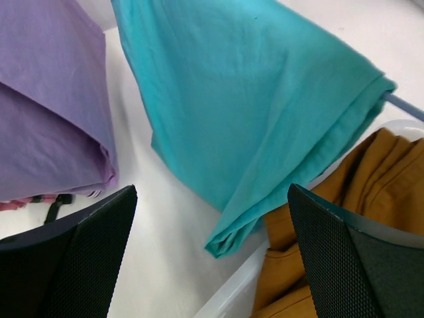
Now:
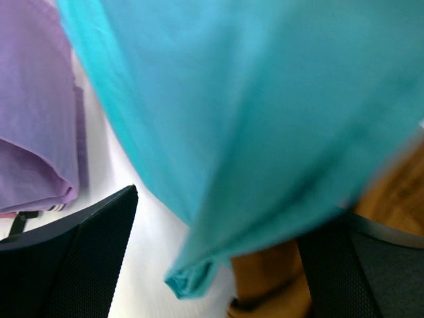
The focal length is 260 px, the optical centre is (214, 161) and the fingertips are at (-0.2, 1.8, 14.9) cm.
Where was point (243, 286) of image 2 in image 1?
[275, 234]
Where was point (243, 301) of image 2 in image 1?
[275, 245]
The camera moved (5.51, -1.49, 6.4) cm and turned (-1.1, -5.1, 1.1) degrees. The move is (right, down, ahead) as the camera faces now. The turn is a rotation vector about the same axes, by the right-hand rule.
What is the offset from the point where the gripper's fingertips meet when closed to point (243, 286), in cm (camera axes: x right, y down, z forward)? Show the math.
Same point in image 1: (275, 234)
Lens distortion: small
Without the rotation = (275, 234) rotated by (1.1, 5.1, -1.1) degrees = (301, 229)
Disparity in x = 301 − 243 = 58 px
Pixels from centre = 301 − 214 = 87 px
Depth = (focal length × move right − pixels from centre × move ahead) ÷ disparity = (260 × 5.51 − 87 × 6.4) ÷ 58 = (1432.6 − 556.8) ÷ 58 = 875.8 ÷ 58 = 15.1 cm
Right of the camera = (x − centre x) × depth ÷ focal length = (243 − 214) × 15.1 ÷ 260 = 1.7 cm
Down from the camera = (y − centre y) × depth ÷ focal length = (286 − 161) × 15.1 ÷ 260 = 7.3 cm
Offset = (right, down, depth) − fingertips = (1.7, 7.3, 15.1) − (-0.2, 1.8, 14.9) = (1.9, 5.5, 0.2) cm
Between the fingers? no
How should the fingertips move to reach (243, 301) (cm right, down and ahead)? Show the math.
Same point in image 1: (275, 245)
Lens distortion: small
Without the rotation = (275, 245) rotated by (1.1, 5.1, -1.1) degrees = (301, 240)
Disparity in y = 240 − 301 = -61 px
Pixels from centre = 240 − 161 = 79 px
Depth = (focal length × move down − pixels from centre × move ahead) ÷ disparity = (260 × (-1.49) − 79 × 6.4) ÷ (-61) = (-387.4 − 505.6) ÷ (-61) = -893 ÷ (-61) = 14.6 cm
Right of the camera = (x − centre x) × depth ÷ focal length = (243 − 214) × 14.6 ÷ 260 = 1.6 cm
Down from the camera = (y − centre y) × depth ÷ focal length = (301 − 161) × 14.6 ÷ 260 = 7.9 cm
Offset = (right, down, depth) − fingertips = (1.6, 7.9, 14.6) − (-0.2, 1.8, 14.9) = (1.8, 6.1, -0.3) cm
Between the fingers? no
